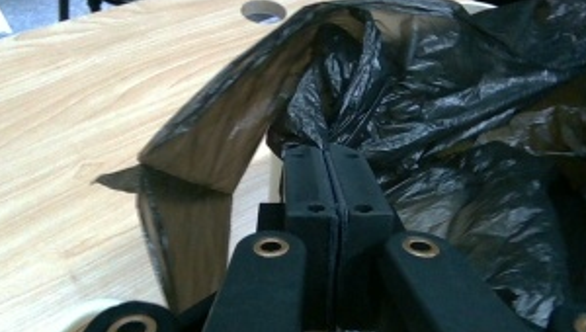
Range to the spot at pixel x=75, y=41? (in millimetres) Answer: 394mm.
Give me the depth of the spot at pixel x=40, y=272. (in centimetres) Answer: 25.0cm.
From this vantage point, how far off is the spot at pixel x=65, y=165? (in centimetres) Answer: 30.2cm.
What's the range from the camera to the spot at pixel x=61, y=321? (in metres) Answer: 0.233m.
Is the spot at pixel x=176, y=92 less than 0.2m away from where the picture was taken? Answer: No.
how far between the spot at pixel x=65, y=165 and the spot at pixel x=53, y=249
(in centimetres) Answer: 6.9cm.
